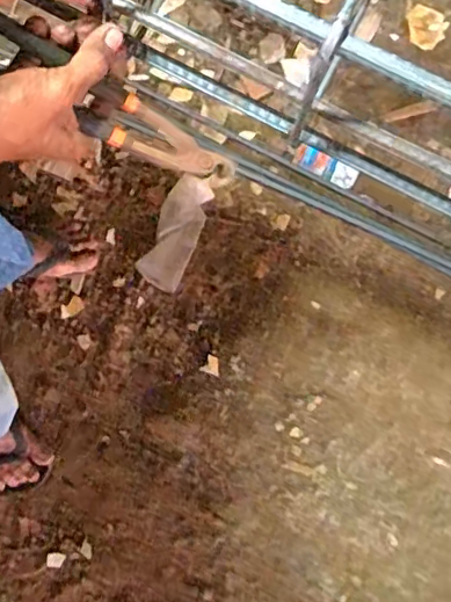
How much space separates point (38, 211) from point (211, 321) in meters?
0.379

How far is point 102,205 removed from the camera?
1222 millimetres

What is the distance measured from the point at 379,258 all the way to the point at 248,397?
36.5 cm

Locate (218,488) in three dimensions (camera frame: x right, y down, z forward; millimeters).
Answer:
(-14, 314, 1159)

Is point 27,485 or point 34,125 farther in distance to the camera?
point 27,485

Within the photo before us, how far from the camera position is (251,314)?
1.210 metres

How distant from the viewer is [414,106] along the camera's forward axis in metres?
1.321

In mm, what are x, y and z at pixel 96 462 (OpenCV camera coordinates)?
(-220, 272, 1145)

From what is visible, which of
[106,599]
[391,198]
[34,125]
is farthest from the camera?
[391,198]

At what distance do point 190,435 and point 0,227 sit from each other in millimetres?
479

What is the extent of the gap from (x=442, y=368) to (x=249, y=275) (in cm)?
37.5

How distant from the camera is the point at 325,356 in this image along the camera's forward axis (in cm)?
120.1

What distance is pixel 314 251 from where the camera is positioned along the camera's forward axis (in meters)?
1.267

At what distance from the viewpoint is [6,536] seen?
1103 millimetres

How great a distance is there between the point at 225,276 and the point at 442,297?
40.0 centimetres

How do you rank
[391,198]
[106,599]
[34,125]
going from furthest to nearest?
[391,198]
[106,599]
[34,125]

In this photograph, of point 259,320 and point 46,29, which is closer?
point 46,29

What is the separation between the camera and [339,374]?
119.7 centimetres

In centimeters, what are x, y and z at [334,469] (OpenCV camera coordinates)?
(18.1, 28.0, 116.9)

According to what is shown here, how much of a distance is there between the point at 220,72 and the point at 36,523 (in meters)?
0.936

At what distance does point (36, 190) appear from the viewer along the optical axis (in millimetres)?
1208

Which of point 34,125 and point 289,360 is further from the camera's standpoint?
point 289,360

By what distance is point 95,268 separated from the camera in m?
1.188
